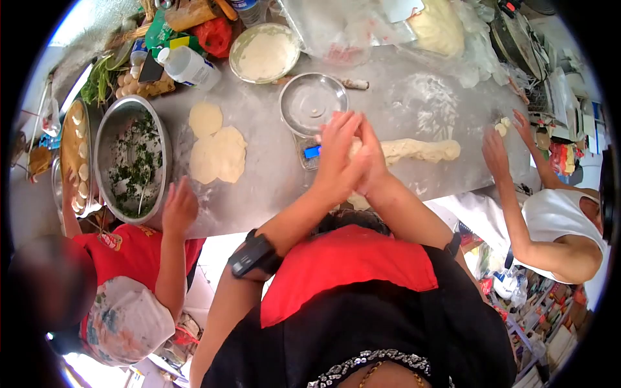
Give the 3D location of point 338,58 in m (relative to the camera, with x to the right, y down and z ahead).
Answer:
(0.064, -0.352, 0.419)

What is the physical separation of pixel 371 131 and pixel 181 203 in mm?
416

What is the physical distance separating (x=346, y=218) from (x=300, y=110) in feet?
0.880

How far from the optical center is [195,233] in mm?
550

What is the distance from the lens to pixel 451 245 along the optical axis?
0.264 metres

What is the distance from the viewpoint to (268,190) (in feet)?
1.726

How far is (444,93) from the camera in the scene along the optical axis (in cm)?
47.5

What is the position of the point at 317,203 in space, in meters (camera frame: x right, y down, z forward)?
(0.005, 0.011, 0.273)

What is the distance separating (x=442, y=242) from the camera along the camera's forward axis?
0.267m

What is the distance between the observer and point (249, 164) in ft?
1.654

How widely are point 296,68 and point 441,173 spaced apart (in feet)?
1.749

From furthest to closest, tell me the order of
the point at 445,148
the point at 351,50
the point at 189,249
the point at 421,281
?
the point at 189,249
the point at 445,148
the point at 351,50
the point at 421,281

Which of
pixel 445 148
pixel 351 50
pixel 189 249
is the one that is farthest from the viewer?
pixel 189 249

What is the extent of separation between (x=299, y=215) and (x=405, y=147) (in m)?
0.363

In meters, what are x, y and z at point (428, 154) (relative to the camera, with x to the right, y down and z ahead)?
(0.327, -0.116, 0.491)

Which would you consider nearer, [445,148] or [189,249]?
[445,148]

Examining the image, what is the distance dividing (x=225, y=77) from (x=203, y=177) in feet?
0.946

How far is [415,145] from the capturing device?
1.579 feet

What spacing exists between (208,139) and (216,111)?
0.263ft

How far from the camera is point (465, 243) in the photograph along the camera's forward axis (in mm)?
1433

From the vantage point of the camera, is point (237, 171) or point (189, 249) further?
point (189, 249)

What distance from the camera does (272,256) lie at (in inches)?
11.33
